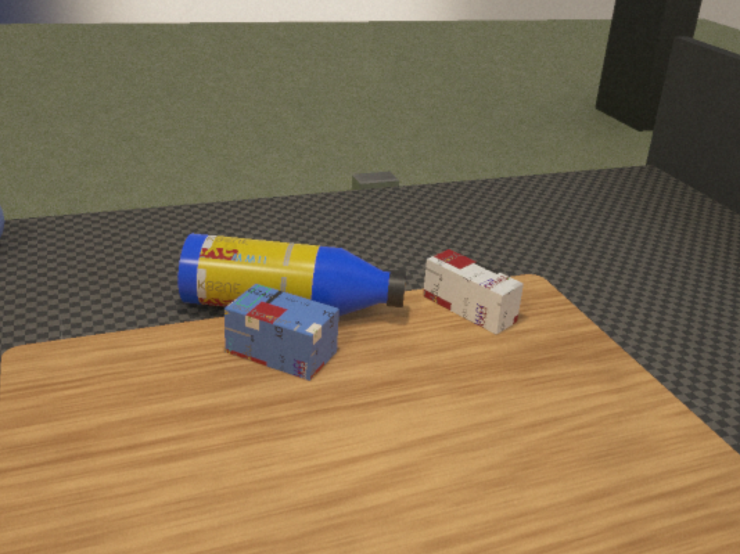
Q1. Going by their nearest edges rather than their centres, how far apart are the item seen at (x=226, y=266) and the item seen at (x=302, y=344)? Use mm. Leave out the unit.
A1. 4

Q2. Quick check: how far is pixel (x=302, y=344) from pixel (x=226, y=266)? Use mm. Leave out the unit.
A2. 105

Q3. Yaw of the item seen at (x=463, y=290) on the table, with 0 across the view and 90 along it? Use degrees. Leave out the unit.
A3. 44

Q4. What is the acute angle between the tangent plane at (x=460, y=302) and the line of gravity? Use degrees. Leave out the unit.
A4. 0

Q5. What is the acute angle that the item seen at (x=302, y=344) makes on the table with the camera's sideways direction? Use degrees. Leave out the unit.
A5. 25

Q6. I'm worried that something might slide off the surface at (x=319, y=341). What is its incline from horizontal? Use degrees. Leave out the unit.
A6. 90

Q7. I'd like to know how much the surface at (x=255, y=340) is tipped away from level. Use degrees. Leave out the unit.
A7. 90

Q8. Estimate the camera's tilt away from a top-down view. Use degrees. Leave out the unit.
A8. 61

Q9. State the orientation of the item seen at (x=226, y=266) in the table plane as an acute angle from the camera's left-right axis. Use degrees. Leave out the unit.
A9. 6

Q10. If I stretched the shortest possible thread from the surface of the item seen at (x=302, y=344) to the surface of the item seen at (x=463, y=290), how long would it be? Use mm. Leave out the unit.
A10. 115

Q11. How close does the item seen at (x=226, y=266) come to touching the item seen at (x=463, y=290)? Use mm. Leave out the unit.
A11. 30

